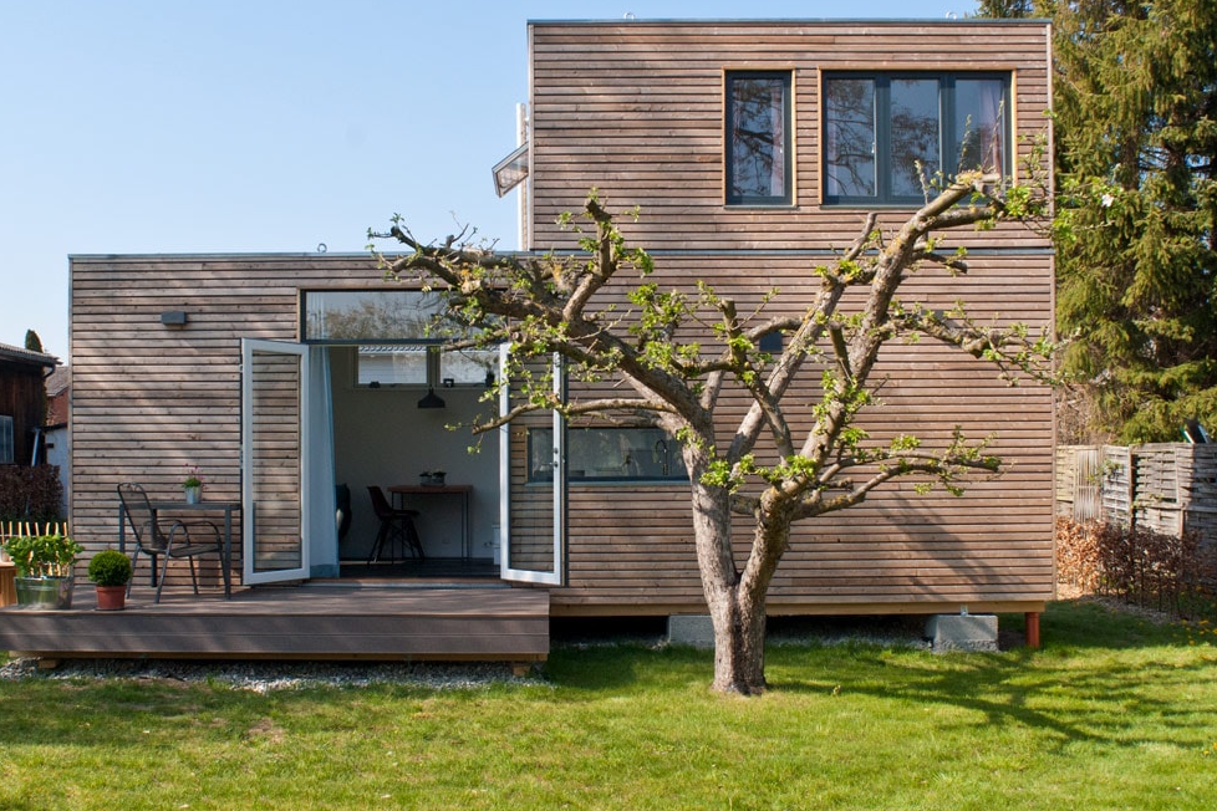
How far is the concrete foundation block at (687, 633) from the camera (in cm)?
986.7
